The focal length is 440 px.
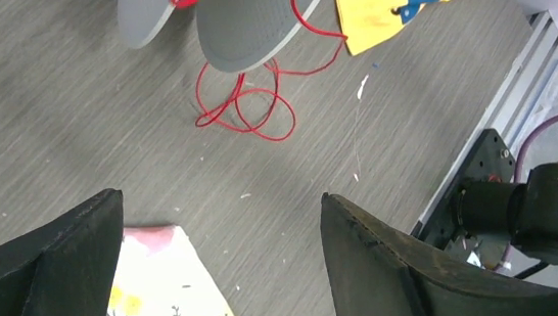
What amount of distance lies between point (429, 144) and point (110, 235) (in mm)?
436

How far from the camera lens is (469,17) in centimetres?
54.7

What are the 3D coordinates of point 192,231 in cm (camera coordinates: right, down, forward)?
(-6.9, 5.9, 34.9)

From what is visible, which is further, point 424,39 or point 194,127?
point 424,39

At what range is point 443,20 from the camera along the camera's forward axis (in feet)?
1.71

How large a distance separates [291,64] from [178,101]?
116mm

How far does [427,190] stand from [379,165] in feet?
0.25

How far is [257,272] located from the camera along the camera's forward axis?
0.38m

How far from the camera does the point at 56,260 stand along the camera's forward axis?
8.7 centimetres

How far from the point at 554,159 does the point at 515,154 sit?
3.52 inches

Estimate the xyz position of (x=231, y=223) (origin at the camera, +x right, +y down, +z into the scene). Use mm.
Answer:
(-40, 54, 368)

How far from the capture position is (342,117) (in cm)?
43.7

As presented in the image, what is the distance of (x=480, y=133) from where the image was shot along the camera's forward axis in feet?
1.82

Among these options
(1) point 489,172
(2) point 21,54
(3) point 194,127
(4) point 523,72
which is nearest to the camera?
(2) point 21,54

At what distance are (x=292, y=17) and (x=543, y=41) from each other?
1.784 ft

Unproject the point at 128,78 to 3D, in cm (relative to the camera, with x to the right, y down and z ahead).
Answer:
(-11.3, -6.0, 32.0)

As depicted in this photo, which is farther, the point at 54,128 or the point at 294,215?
the point at 294,215

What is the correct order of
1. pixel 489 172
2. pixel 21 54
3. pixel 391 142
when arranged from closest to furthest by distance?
pixel 21 54 → pixel 391 142 → pixel 489 172

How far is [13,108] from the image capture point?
0.28 meters

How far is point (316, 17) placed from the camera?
0.42m

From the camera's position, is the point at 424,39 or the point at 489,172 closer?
the point at 424,39

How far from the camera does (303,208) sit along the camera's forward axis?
41.0 cm

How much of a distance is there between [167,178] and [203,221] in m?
0.05
